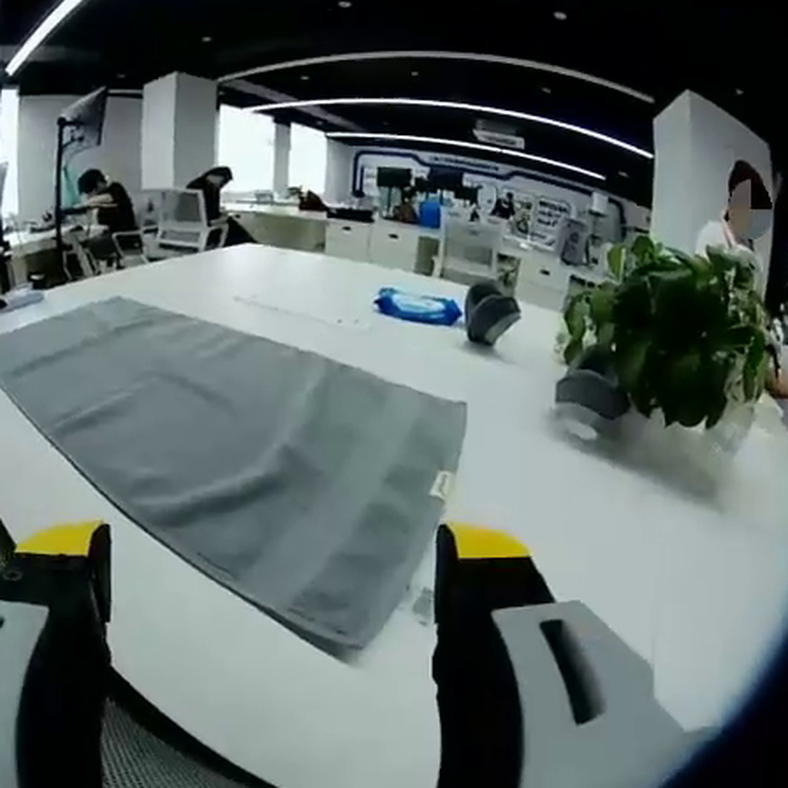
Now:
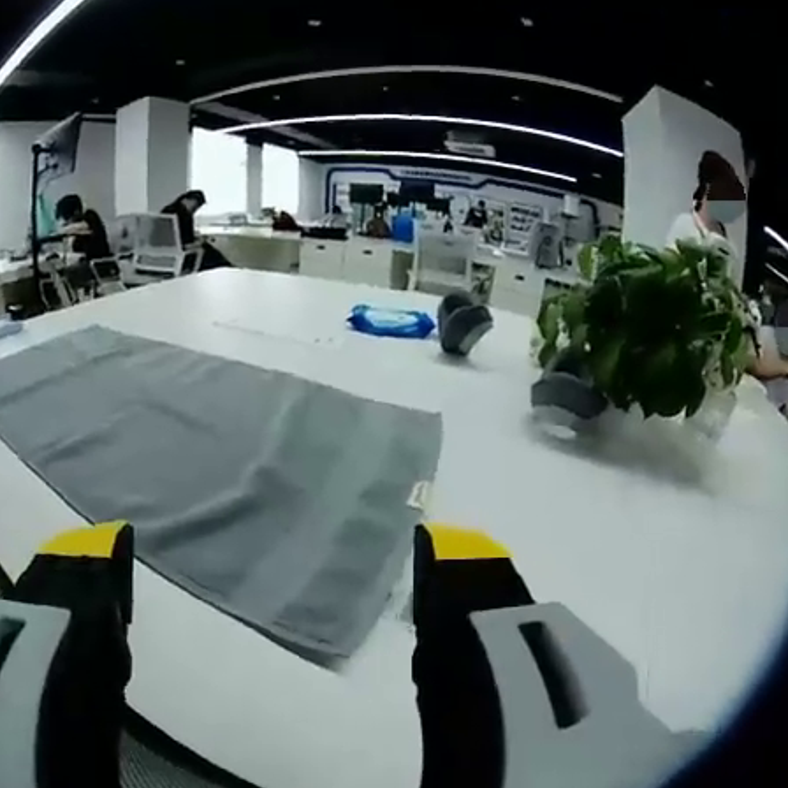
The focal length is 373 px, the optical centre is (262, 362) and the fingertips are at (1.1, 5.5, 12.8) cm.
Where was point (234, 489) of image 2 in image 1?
[256, 468]
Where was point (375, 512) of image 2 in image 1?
[395, 498]
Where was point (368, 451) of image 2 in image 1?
[390, 436]
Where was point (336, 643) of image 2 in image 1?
[352, 634]
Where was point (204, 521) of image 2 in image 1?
[224, 498]
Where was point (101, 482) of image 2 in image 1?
[116, 454]
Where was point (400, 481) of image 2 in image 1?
[420, 467]
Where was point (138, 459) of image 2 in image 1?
[155, 432]
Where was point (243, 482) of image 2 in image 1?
[265, 461]
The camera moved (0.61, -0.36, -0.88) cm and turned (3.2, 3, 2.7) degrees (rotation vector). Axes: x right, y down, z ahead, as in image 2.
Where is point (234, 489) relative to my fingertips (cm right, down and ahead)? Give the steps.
In image 1: (256, 468)
Lens distortion: small
With the camera's turn undone = (256, 468) rotated by (-3.2, -3, -2.7) degrees = (242, 492)
Parallax in x = 242 - 234 = 8 px, too small to triangulate
Estimated depth ≈ 31.9 cm
Right of the camera ≈ -2.5 cm
Down from the camera ≈ 11.4 cm
Offset = (right, down, depth) - fingertips = (-2.5, 11.4, 31.9) - (1.1, 5.5, 12.8) = (-3.6, 5.9, 19.1) cm
Is that point where the fingertips would close? no
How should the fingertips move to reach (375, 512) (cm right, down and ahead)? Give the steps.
In image 1: (395, 498)
Lens distortion: too large to triangulate
Estimated depth ≈ 28.9 cm
Right of the camera ≈ 9.7 cm
Down from the camera ≈ 12.8 cm
Offset = (right, down, depth) - fingertips = (9.7, 12.8, 28.9) - (1.1, 5.5, 12.8) = (8.6, 7.3, 16.1) cm
Is that point where the fingertips would close? no
